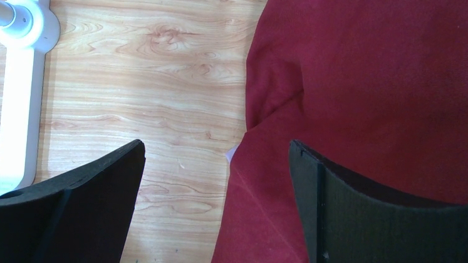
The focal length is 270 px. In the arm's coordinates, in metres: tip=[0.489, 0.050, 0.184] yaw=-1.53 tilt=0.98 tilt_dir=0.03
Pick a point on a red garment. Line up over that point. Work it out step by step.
Red garment: at (370, 84)
Where the gripper would land: (220, 144)
Gap right in the picture ≈ 0.096 m
Gap up in the picture ≈ 0.037 m
Picture right, in the arm's axes = (cos(yaw), sin(yaw)) = (cos(-1.53), sin(-1.53)) = (0.041, -0.999)
Picture up, in the arm's axes = (-sin(yaw), cos(yaw)) = (0.999, 0.041)
Move = gap right × picture right + gap up × picture up = 0.096 × (0.041, -0.999) + 0.037 × (0.999, 0.041) = (0.041, -0.094) m
New position = tip + move = (0.489, 0.050) + (0.041, -0.094) = (0.530, -0.044) m
Distance to move = √(0.041² + (-0.094)²) = 0.103 m
Lined up to begin with (within 0.02 m)? 0.103 ≥ 0.02, so no
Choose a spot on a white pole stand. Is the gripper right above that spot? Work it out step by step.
White pole stand: at (29, 37)
Where the gripper would land: (220, 144)
Gap right in the picture ≈ -0.203 m
Gap up in the picture ≈ 0.113 m
Picture right, in the arm's axes = (cos(yaw), sin(yaw)) = (cos(-1.53), sin(-1.53)) = (0.041, -0.999)
Picture up, in the arm's axes = (-sin(yaw), cos(yaw)) = (0.999, 0.041)
Move = gap right × picture right + gap up × picture up = -0.203 × (0.041, -0.999) + 0.113 × (0.999, 0.041) = (0.105, 0.207) m
New position = tip + move = (0.489, 0.050) + (0.105, 0.207) = (0.594, 0.257) m
Distance to move = √(0.105² + 0.207²) = 0.232 m
Lined up (within 0.02 m)? 0.232 ≥ 0.02, so no
